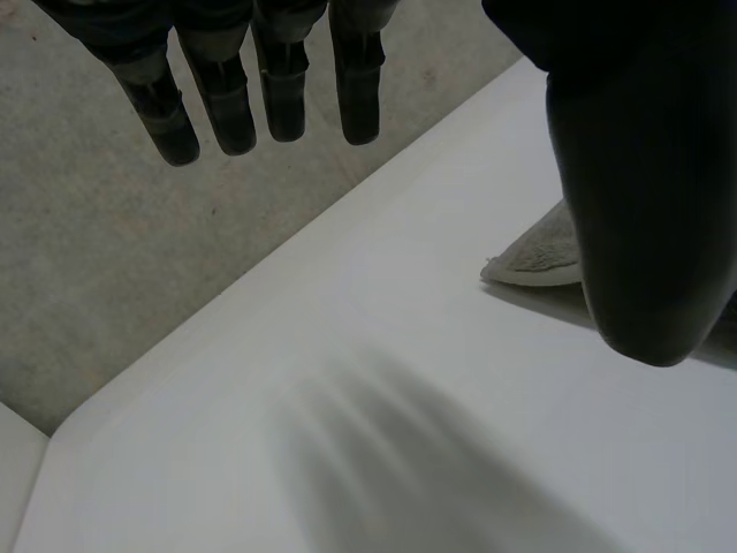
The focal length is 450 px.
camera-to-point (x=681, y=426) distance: 18.3 cm
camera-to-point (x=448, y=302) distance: 34.1 cm
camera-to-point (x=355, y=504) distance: 24.2 cm
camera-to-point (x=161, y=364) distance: 57.4 cm
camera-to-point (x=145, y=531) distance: 32.5 cm
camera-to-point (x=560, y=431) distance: 21.0 cm
